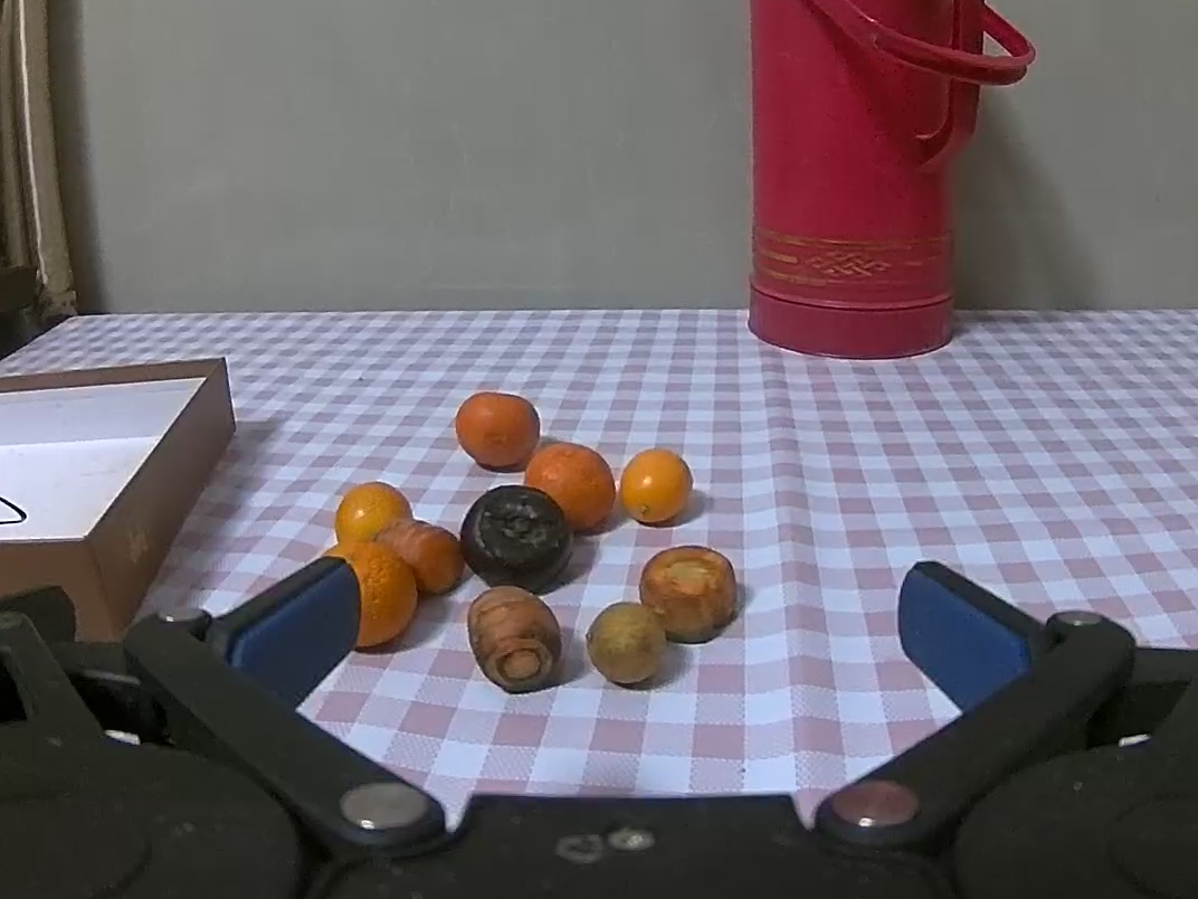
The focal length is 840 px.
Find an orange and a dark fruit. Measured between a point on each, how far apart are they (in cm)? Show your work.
Orange: pixel (574, 476), depth ≈ 33.8 cm
Dark fruit: pixel (513, 537), depth ≈ 30.2 cm
Offset across the image ≈ 2.8 cm
Depth offset = 33.8 − 30.2 = 3.6 cm
Distance = √(offset across the image² + depth offset²) = √(2.8² + 3.6²) = 4.6 cm
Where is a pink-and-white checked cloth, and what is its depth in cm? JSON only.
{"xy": [1184, 476], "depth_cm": 35.2}
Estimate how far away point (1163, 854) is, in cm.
4.4
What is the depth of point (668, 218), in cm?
68.3
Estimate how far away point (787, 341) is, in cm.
56.5
